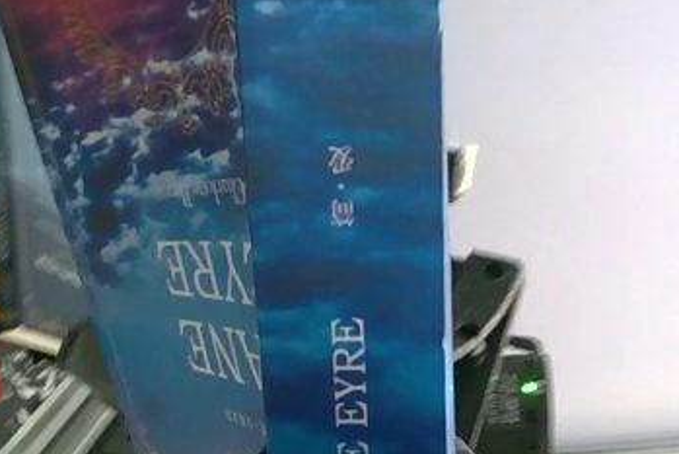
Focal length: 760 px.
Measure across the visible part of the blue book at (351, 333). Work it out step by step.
Physical size ≈ 2.4 cm
Opposite edges: (262, 336), (449, 330)
Apparent size = sqrt((449 - 262)^2 + (336 - 330)^2) = 187 px
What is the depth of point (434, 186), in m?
0.091
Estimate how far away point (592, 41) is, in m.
0.618
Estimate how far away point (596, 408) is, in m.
0.813
